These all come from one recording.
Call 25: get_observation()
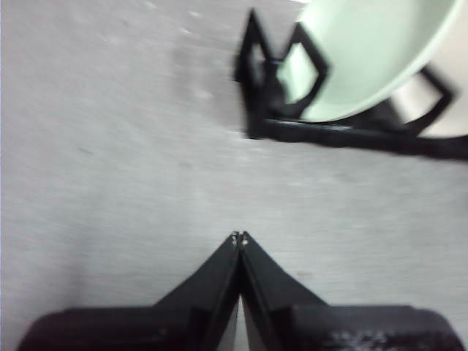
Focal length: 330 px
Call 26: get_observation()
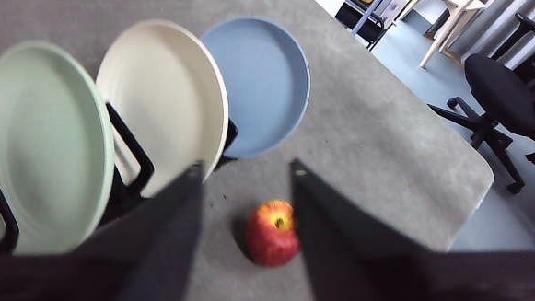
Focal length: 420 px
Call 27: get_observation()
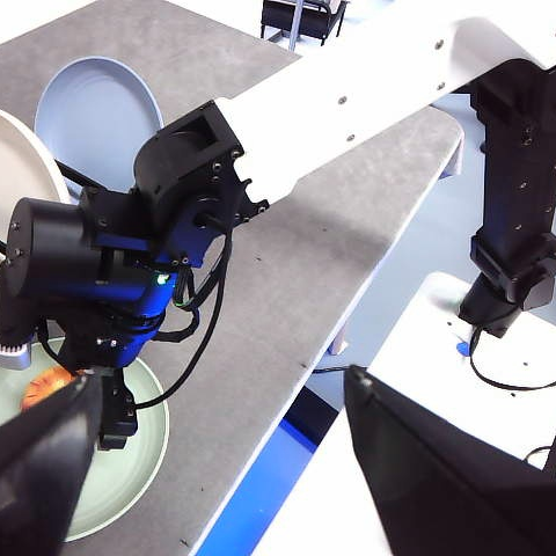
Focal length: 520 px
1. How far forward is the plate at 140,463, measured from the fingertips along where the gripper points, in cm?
28.1cm.
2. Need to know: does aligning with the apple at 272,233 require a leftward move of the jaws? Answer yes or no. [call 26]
No.
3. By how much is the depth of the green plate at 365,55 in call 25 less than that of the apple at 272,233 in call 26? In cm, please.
17.6cm.
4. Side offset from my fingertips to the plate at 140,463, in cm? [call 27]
7.7cm to the left.
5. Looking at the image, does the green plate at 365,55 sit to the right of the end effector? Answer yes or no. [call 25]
Yes.
